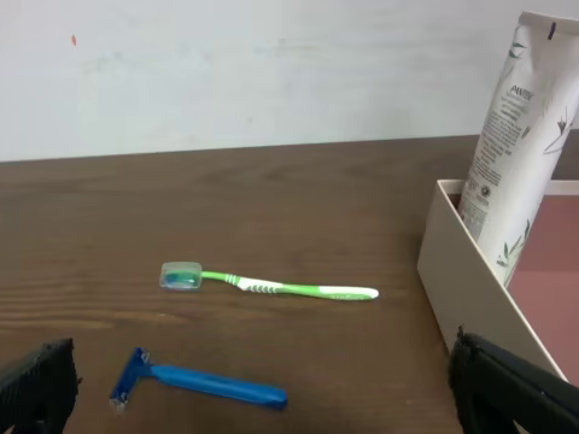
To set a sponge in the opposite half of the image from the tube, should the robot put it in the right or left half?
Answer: Left.
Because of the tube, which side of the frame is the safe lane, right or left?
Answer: Left.
